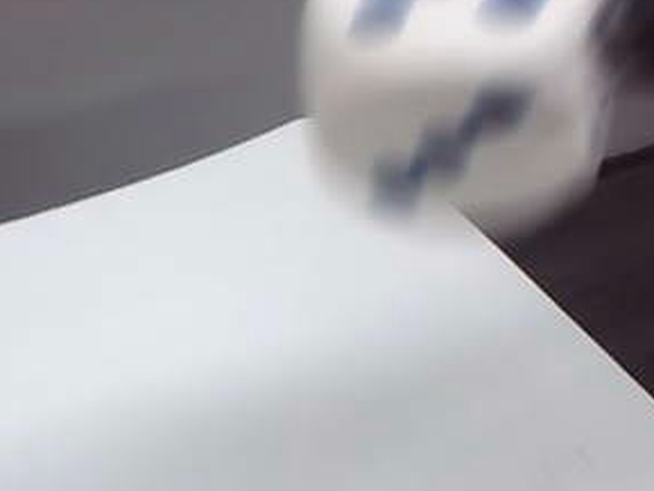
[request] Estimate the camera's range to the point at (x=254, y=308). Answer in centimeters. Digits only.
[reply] 60.1
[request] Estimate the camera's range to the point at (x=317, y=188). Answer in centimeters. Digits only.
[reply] 71.2
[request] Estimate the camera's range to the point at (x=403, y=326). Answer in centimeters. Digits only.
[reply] 63.8
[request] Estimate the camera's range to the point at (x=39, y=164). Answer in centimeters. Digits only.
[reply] 107.6
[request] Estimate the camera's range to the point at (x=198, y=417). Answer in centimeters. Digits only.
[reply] 52.6
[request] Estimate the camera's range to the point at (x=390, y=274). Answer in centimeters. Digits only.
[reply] 67.1
